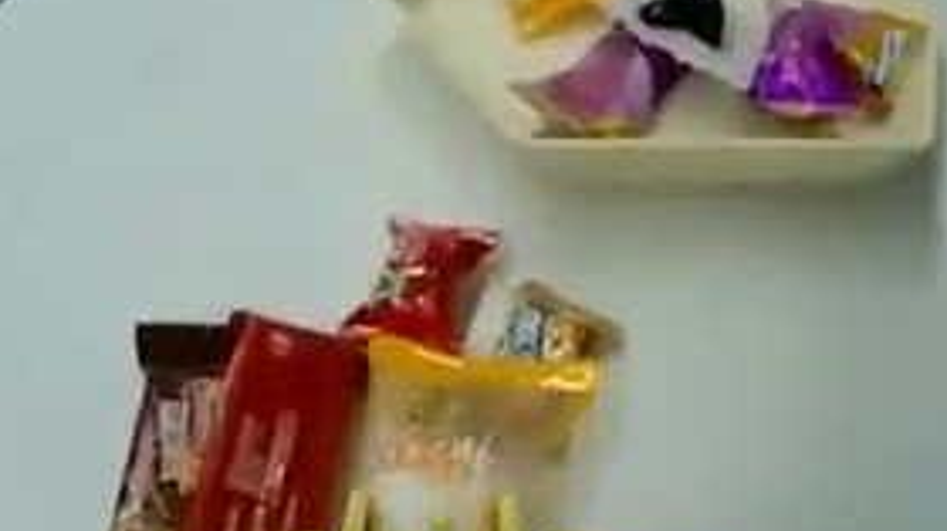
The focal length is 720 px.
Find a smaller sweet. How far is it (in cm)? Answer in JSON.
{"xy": [424, 295], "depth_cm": 17.4}
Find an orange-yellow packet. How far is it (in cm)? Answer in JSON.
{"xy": [461, 431], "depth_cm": 14.8}
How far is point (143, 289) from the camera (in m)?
0.200
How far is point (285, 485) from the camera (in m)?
0.141
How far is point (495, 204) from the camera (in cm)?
20.5
